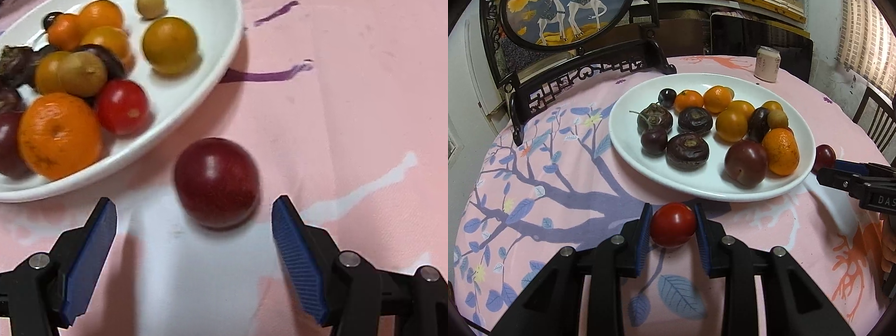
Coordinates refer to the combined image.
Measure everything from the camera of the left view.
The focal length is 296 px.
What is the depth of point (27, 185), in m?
0.151
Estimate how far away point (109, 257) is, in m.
0.129
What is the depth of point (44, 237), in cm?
14.3
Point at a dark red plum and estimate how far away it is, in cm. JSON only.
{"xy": [217, 181], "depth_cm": 10.9}
